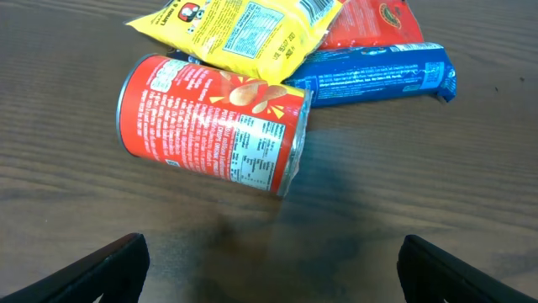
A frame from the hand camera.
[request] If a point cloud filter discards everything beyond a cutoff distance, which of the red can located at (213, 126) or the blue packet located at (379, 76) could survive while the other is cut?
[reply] the red can
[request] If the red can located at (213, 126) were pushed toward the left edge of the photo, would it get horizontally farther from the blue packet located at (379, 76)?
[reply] yes
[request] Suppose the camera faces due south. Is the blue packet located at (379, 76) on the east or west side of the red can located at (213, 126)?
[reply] west
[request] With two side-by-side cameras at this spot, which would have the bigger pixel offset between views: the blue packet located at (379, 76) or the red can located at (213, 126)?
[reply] the red can
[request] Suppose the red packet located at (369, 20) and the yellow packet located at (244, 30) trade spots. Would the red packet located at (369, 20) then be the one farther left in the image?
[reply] yes
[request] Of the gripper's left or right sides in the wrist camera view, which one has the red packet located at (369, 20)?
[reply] right
